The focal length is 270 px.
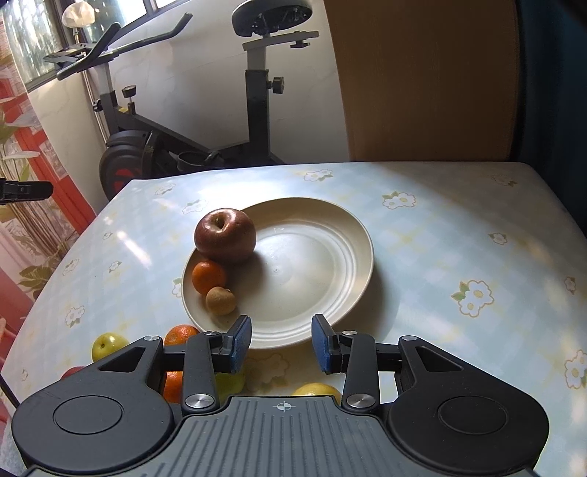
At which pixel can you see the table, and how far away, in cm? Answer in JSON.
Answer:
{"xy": [458, 228], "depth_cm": 26.9}

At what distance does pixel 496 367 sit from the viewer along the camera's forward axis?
15.9cm

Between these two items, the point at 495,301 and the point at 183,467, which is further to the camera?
the point at 495,301

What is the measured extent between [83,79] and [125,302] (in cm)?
134.1

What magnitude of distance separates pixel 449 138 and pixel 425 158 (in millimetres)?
59

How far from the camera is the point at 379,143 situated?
16.22 inches

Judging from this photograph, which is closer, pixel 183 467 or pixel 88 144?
pixel 183 467

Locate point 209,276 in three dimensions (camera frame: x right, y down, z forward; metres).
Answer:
(-0.070, 0.019, 0.263)

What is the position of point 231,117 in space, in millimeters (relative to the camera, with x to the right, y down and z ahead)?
(-203, -581, 1026)

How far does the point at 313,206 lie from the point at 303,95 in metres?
0.81

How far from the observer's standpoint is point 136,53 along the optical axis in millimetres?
816

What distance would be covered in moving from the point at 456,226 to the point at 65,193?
39.61 inches

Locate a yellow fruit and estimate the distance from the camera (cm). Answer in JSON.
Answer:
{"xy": [317, 389], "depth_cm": 16.1}

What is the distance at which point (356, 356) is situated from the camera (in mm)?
81

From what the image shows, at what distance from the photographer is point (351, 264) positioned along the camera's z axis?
0.26m

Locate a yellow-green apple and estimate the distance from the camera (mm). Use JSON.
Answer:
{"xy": [106, 345], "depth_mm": 219}

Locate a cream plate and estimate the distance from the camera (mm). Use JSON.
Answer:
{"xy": [312, 257], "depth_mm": 286}

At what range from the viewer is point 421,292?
0.23 m

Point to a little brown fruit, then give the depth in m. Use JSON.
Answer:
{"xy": [219, 300], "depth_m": 0.247}

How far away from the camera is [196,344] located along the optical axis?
88 millimetres

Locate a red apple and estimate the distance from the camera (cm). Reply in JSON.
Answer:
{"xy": [225, 235], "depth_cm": 26.6}

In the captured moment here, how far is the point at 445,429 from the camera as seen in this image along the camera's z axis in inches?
1.62
